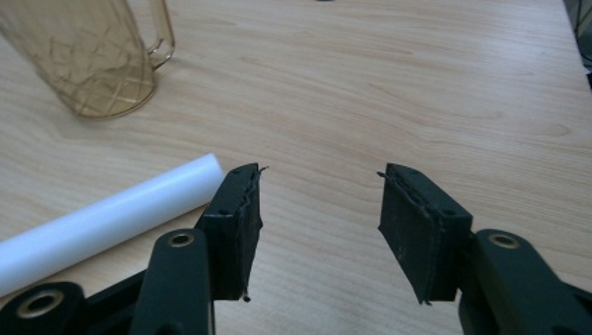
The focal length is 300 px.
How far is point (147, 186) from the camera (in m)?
0.164
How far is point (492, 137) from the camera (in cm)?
20.5
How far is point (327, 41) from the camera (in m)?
0.285
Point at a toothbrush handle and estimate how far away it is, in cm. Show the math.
Location: (105, 218)
Opposite edges: (97, 202), (116, 244)
Span in the image = √((116 - 97)² + (244 - 202)²) = 46 px
Real span ≈ 2.4 cm
Depth = focal length × real span / span in the image = 300 × 2.4 / 46 = 15.7 cm
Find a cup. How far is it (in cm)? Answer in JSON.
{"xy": [90, 52], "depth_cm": 19.0}
